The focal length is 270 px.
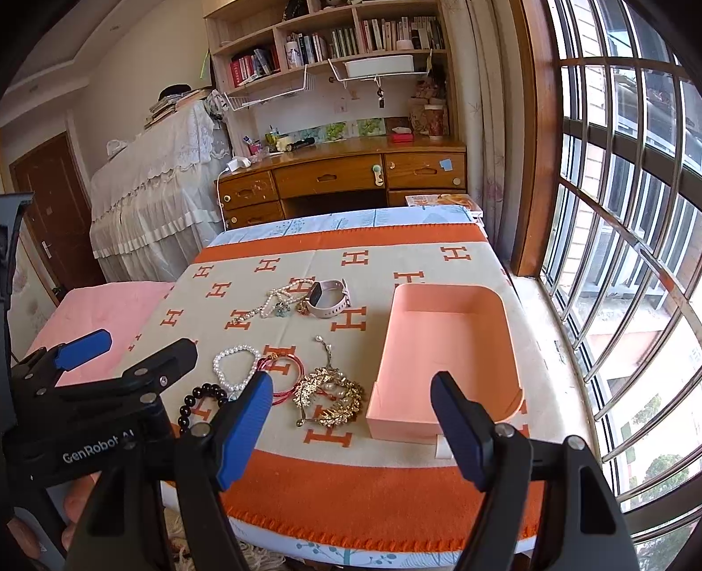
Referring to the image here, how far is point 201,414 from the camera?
26.7 centimetres

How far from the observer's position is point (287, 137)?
4.645ft

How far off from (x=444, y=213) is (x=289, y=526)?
0.620 metres

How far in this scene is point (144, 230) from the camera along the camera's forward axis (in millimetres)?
1313

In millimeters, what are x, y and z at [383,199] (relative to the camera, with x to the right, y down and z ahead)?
(144, -381, 1160)

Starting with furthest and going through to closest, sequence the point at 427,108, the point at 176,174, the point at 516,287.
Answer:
the point at 176,174 → the point at 427,108 → the point at 516,287

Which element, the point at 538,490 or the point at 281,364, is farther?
the point at 281,364

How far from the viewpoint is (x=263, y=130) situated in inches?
58.06

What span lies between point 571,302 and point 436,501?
762mm

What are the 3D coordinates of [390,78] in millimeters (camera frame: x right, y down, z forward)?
(215, -1162, 1180)

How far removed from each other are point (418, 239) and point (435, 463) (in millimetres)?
390

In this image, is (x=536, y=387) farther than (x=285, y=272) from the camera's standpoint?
No

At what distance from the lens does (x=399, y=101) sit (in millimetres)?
1259

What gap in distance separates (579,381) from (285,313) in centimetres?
76.5

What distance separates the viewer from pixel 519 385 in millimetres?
188

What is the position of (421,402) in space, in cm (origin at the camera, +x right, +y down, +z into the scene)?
(7.0, 11.5, 24.5)

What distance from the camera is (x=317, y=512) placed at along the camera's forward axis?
0.172m

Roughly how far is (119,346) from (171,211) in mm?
906

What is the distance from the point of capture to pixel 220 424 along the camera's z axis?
7.5 centimetres

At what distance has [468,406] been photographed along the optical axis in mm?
80

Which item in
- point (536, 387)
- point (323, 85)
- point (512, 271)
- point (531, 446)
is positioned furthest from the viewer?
point (323, 85)

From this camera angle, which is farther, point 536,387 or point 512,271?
point 512,271

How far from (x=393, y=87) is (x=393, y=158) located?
0.635 m
